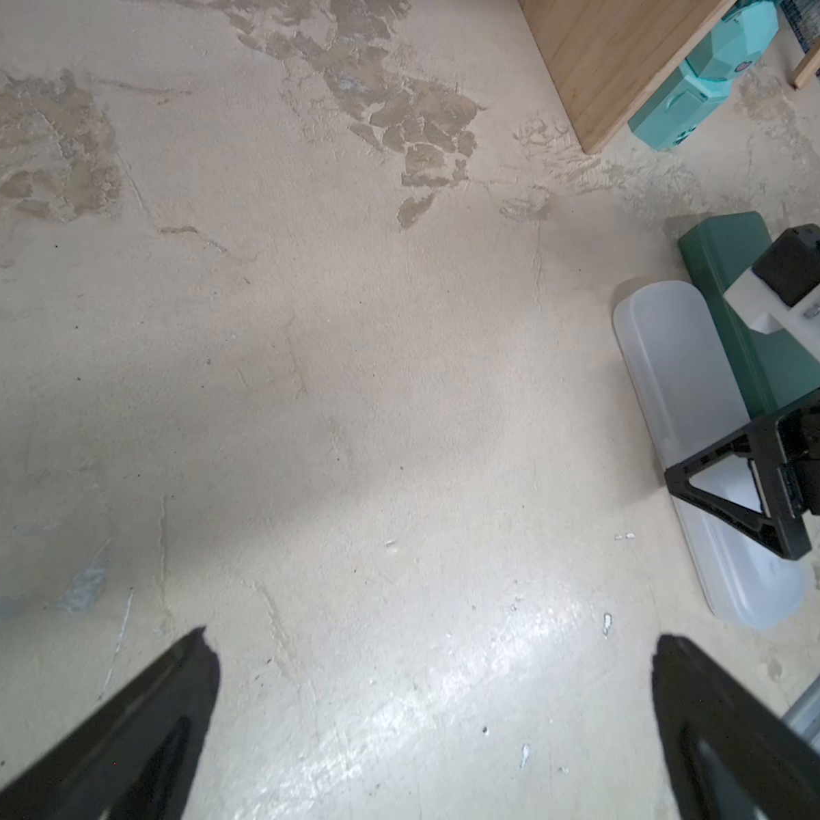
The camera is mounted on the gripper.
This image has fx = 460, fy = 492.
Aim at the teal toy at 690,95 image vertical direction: up
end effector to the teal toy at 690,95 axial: 33.1 cm
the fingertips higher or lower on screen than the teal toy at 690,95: lower
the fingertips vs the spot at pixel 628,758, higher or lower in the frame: higher
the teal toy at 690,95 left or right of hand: right
